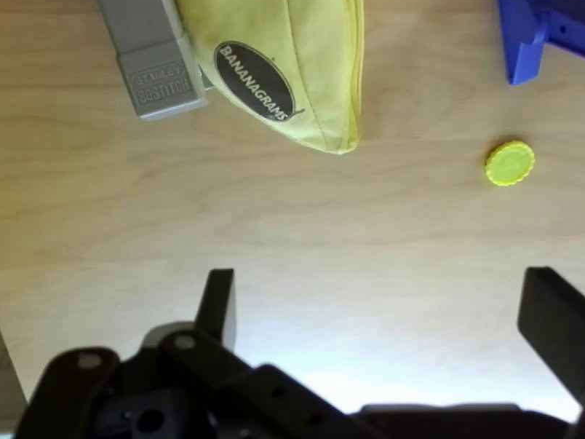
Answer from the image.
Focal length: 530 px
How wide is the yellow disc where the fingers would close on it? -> 3 centimeters
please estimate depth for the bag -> 24 centimeters
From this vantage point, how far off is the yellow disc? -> 36 centimeters
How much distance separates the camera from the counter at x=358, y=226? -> 37 centimeters
